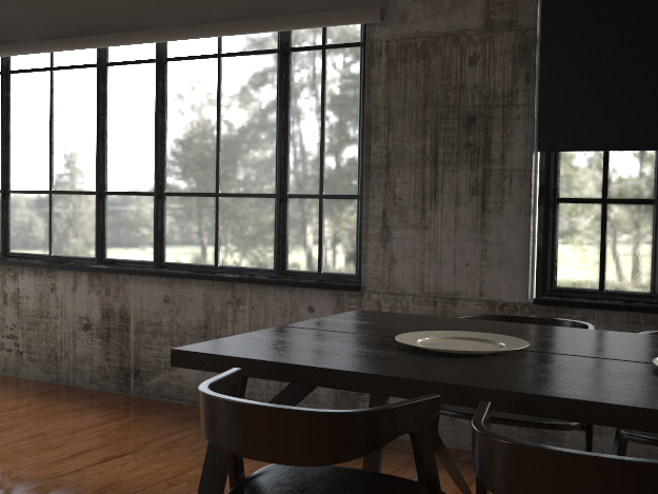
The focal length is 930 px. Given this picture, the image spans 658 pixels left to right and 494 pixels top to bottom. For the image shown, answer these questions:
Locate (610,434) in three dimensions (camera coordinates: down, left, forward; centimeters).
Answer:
(110, -164, 557)

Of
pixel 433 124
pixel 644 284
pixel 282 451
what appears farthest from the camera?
pixel 433 124

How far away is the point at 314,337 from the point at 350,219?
260cm

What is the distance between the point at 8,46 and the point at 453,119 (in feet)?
12.9

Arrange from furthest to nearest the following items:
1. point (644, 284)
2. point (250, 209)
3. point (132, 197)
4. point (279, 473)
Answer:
point (132, 197) → point (250, 209) → point (644, 284) → point (279, 473)

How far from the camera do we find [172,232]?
283 inches

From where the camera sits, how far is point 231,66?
6866mm

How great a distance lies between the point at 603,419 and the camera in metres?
2.79

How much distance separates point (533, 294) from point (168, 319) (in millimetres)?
2796

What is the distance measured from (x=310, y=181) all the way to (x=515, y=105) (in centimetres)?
156

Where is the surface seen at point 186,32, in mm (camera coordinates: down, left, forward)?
(-1564, 1036, 6740)

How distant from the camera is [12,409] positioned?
674cm

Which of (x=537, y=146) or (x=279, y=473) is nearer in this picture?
(x=279, y=473)

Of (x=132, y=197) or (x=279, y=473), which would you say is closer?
(x=279, y=473)

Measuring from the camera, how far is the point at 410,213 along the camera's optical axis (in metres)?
6.12

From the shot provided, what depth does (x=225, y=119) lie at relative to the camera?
22.7ft

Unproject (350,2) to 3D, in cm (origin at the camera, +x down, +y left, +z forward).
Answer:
(-162, -14, 621)

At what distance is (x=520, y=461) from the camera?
7.69 ft

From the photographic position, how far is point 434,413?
9.43ft

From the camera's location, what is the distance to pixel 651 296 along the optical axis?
5.52 meters

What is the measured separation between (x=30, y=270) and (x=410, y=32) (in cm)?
385

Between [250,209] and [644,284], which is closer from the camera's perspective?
[644,284]

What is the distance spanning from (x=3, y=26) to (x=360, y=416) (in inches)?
250
